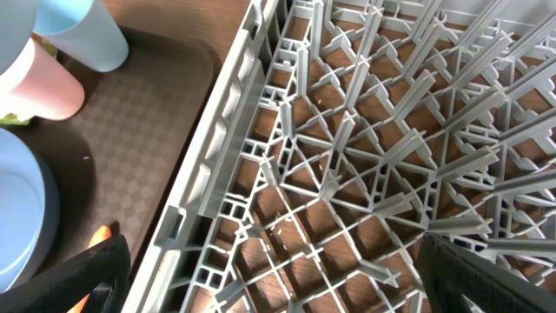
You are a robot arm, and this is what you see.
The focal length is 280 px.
[request] To slide the light blue cup at column 76, row 25 away from the centre of the photo, which side of it should you push on, right or left? Return JSON.
[reply] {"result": "right"}
[request] Which way should the gripper move sideways to back away from the pink cup at column 41, row 90, right or left, from the camera's view? Return JSON.
[reply] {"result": "right"}
